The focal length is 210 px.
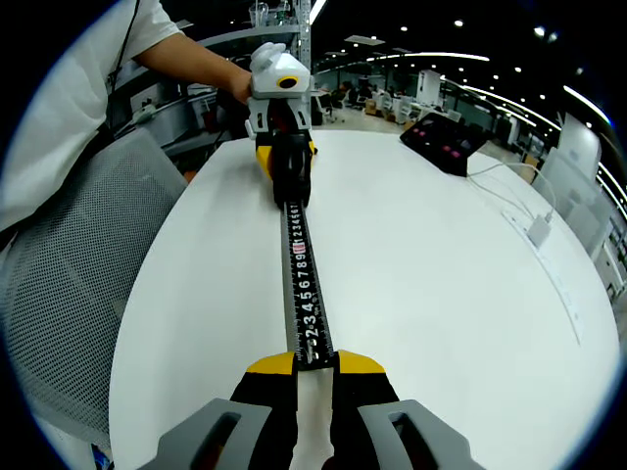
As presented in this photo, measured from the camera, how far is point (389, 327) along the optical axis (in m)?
0.143

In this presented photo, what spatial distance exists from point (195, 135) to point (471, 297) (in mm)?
1459

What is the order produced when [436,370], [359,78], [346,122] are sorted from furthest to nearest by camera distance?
[359,78], [346,122], [436,370]

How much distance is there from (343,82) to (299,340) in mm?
6200

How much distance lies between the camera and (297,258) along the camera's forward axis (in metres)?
0.174

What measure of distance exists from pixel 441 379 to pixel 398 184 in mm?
264

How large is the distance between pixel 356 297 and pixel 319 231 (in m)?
0.082

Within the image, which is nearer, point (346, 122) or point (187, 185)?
point (187, 185)

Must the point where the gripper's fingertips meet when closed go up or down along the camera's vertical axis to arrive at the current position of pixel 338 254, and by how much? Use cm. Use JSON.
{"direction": "up", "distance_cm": 5.6}

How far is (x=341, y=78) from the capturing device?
4210 millimetres

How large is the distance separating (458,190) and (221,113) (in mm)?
1263

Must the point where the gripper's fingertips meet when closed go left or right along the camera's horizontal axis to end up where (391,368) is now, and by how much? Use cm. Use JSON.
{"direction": "right", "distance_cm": 4.9}

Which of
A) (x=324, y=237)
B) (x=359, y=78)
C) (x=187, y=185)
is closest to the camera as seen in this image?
(x=324, y=237)

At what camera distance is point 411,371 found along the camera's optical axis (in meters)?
0.118

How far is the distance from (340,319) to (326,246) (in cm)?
7.6

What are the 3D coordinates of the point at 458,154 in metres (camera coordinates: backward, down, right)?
(-0.343, -0.208, 0.315)

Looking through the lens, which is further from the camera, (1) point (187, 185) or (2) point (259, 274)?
(1) point (187, 185)

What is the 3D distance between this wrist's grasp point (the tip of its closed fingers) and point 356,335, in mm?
29

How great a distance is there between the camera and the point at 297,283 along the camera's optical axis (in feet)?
0.509

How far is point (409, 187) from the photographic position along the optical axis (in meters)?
0.282

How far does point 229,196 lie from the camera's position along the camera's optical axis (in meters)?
0.284

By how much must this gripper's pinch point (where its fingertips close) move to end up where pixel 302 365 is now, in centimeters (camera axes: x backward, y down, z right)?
(1.5, 0.9, -1.2)

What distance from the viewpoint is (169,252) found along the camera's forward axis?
19.6 cm

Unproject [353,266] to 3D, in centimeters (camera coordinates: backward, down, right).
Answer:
(-18.2, 1.7, 3.3)

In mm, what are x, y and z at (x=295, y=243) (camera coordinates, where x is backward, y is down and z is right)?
(-188, -4, -19)

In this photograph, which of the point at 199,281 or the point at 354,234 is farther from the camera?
the point at 354,234

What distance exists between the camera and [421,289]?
16.4 centimetres
